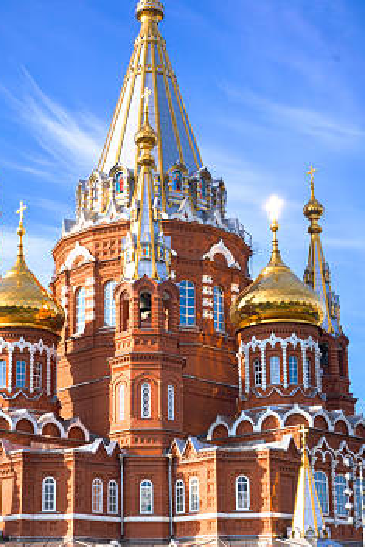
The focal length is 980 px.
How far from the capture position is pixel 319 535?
112 feet

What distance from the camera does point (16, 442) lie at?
37.6m

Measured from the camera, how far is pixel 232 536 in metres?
34.8

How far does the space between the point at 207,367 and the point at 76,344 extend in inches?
232

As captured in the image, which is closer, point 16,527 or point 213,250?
point 16,527

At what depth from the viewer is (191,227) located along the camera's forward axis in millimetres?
43877

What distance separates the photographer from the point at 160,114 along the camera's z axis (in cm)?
4630

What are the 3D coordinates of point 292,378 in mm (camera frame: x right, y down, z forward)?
(4534, 4309, 40324)

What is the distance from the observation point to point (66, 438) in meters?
38.8

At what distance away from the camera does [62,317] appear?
41.9m

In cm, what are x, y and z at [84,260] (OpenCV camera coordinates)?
(-438, -59, 4398)

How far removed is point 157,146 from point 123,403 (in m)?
13.5

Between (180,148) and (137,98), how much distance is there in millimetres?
3316

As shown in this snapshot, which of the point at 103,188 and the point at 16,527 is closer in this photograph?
the point at 16,527

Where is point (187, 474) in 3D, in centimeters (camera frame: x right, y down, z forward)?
(18, 746, 3610)

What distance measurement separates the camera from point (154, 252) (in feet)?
129

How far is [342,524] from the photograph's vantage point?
37.1m

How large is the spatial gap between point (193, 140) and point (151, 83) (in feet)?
11.1

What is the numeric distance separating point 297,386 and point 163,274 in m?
7.18

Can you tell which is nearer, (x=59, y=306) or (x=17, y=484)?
(x=17, y=484)

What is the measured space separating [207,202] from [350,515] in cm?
1556
